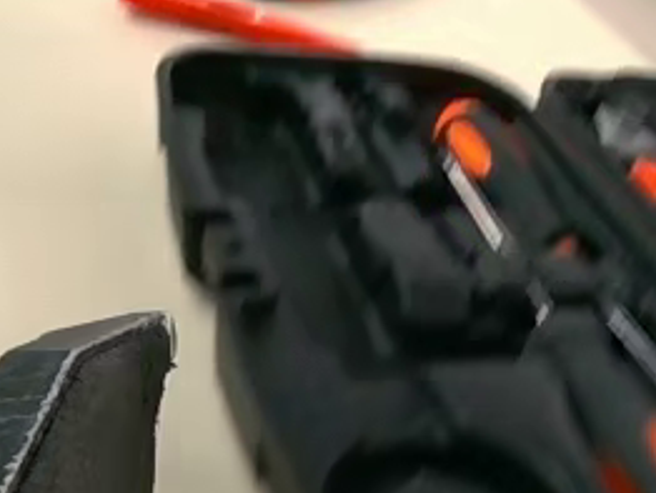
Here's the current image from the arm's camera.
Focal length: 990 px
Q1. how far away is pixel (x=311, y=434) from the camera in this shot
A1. 8.5 inches or so.

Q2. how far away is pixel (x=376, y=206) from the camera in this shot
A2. 12.1 inches or so.

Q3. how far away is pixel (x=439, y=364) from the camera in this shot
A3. 9.5 inches or so.

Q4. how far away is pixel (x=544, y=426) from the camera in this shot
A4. 9.1 inches or so.

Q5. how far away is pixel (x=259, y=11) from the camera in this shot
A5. 17.1 inches or so.

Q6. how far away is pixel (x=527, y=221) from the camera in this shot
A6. 12.4 inches or so.

